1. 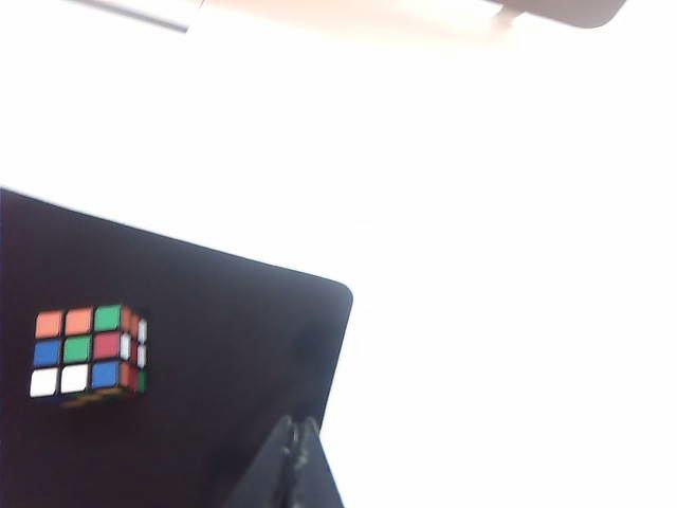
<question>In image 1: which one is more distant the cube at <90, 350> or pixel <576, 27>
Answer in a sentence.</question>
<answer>It would be pixel <576, 27>.</answer>
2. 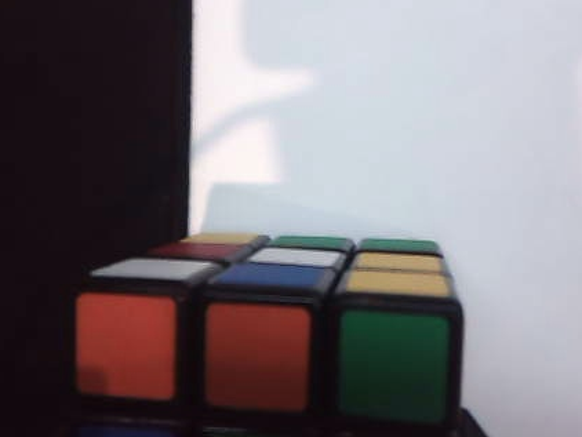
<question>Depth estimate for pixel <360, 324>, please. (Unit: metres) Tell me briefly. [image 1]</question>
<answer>Depth: 0.410 m.</answer>
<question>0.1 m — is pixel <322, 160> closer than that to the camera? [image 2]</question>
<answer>Nope</answer>
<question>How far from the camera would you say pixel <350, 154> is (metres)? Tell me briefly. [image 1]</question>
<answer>Around 0.467 m.</answer>
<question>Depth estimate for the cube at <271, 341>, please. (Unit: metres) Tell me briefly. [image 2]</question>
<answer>0.091 m from the camera.</answer>
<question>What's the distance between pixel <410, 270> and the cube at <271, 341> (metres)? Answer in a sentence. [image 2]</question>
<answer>It comes to 0.030 m.</answer>
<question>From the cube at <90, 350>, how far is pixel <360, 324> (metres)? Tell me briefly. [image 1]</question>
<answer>Approximately 0.203 m.</answer>
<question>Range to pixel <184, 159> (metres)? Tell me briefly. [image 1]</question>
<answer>Depth: 0.449 m.</answer>
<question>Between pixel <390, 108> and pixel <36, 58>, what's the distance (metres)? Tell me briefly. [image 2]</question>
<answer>Roughly 0.083 m.</answer>
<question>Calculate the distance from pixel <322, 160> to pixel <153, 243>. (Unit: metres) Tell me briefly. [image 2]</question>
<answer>Estimated: 0.044 m.</answer>
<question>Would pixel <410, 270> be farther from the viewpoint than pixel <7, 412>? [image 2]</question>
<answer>Nope</answer>
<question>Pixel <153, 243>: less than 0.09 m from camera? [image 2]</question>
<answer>Nope</answer>
